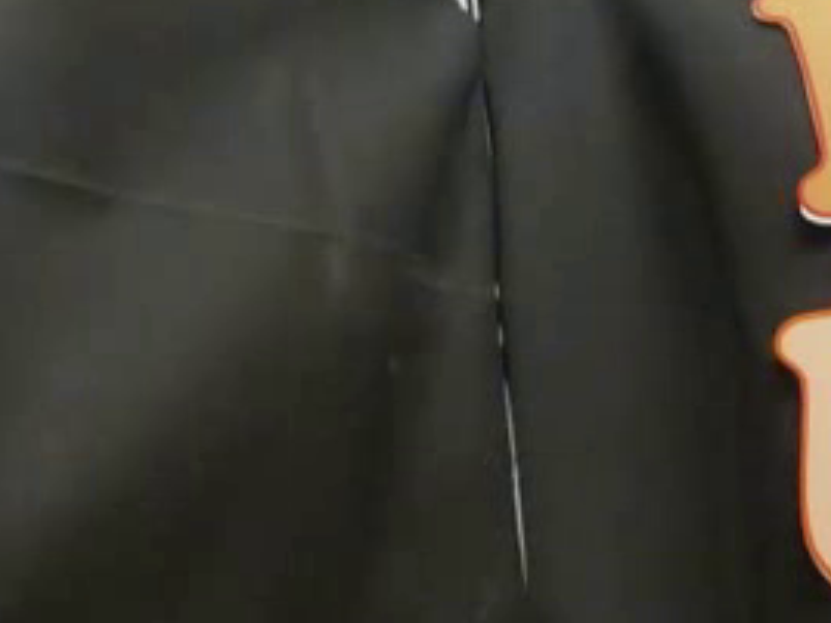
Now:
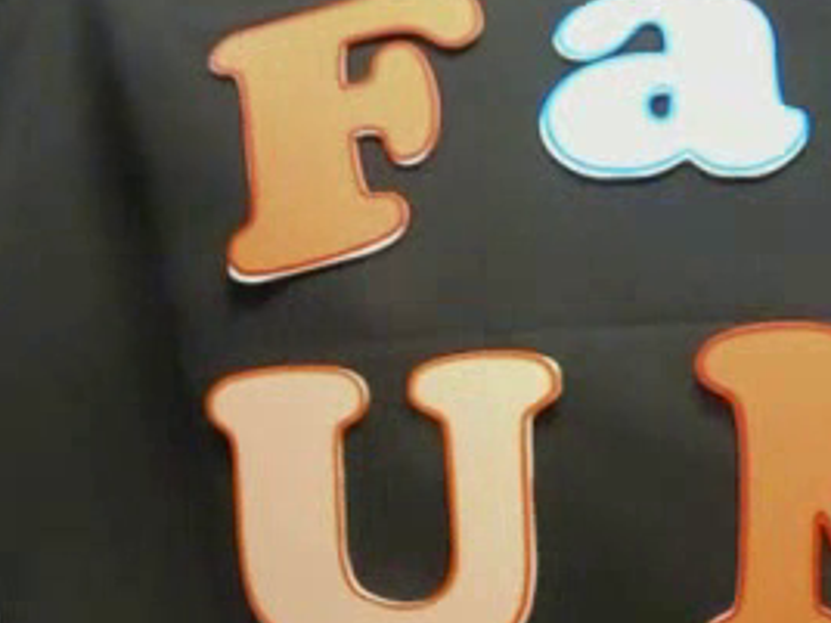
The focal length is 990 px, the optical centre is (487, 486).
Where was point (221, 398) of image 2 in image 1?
[791, 336]
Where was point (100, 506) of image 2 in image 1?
[654, 442]
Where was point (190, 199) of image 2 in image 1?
[742, 142]
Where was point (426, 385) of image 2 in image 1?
out of view
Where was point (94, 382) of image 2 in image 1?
[633, 319]
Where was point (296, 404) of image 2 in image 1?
out of view
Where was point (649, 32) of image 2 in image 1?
out of view
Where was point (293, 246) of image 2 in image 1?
out of view
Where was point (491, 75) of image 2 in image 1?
out of view
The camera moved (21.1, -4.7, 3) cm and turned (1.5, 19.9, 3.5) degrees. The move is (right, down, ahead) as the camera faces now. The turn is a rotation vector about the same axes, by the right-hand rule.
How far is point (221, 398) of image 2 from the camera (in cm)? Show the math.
Same point in image 1: (791, 336)
Lens distortion: too large to triangulate
Depth by eye ~ 91.0 cm
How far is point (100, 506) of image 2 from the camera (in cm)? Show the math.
Same point in image 1: (654, 442)
Lens distortion: too large to triangulate
Depth by eye ~ 94.9 cm
